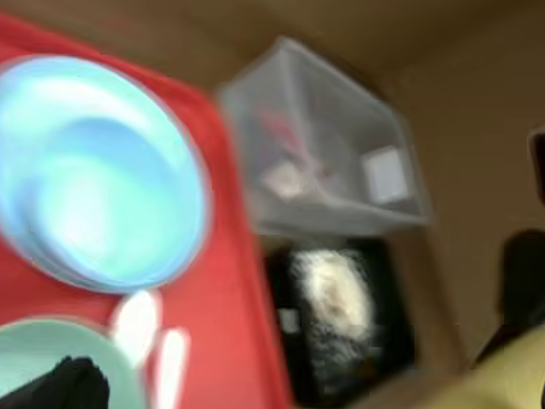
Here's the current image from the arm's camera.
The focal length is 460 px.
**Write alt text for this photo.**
A blurry view of dishes and white utensils on a red tray, beside a clear bin and a black container.

**is the camera less than 23 in away from the surface at (217, 221)**
Yep

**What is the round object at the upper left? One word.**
Bowl

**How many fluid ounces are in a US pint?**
There are 16 US fluid ounces in a US pint.

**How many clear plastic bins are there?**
There is one clear plastic bin.

**I wonder if the pale blue bowl at (87, 169) is further away from the camera than the surface at (221, 174).**
Nope

**Tell me how far into the scene the surface at (212, 127) sits, measured from the camera. Use inches.**
The range from the camera to the surface at (212, 127) is 19.2 in.

**What depth does the camera see the surface at (252, 18) at (inches)?**
The surface at (252, 18) is at a depth of 25.7 in.

